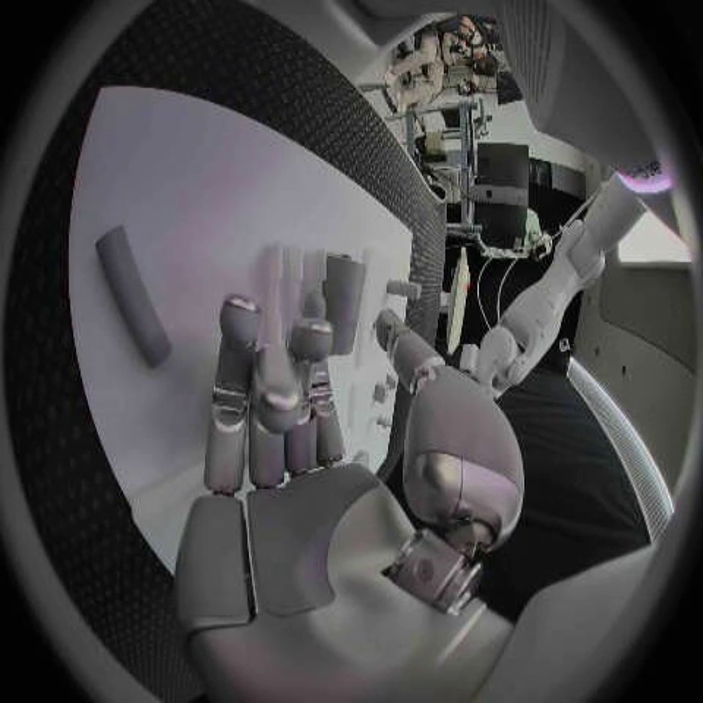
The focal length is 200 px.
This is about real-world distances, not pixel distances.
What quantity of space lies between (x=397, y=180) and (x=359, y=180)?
0.109 m

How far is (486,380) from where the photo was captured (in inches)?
13.78

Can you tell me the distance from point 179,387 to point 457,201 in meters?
2.067

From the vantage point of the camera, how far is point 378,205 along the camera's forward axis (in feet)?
0.687

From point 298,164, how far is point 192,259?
91 millimetres

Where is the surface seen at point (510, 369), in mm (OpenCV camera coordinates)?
(332, 32, 317)

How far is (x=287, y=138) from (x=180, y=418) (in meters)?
0.160

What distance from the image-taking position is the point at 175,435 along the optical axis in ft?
0.272

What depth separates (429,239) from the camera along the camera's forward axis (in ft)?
1.361

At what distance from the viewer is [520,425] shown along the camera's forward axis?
1.279 meters

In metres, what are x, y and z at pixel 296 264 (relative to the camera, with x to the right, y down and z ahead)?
(-0.036, -0.050, 0.135)

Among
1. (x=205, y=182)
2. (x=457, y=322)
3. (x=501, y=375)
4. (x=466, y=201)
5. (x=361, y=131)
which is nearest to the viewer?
(x=205, y=182)

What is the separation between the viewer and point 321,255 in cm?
15.3

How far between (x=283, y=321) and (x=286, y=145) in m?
0.102

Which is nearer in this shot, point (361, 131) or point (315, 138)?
point (315, 138)

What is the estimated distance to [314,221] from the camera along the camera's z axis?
13.9cm

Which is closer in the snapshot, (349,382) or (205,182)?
(205,182)

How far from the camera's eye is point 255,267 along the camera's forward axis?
0.362 ft

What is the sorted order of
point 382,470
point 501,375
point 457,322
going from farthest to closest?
point 457,322
point 382,470
point 501,375

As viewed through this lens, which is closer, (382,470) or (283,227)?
(283,227)

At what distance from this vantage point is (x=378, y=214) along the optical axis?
212 mm

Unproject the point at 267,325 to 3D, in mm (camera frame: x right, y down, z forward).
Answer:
(-53, -13, 125)

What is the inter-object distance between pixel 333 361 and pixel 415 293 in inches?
4.62
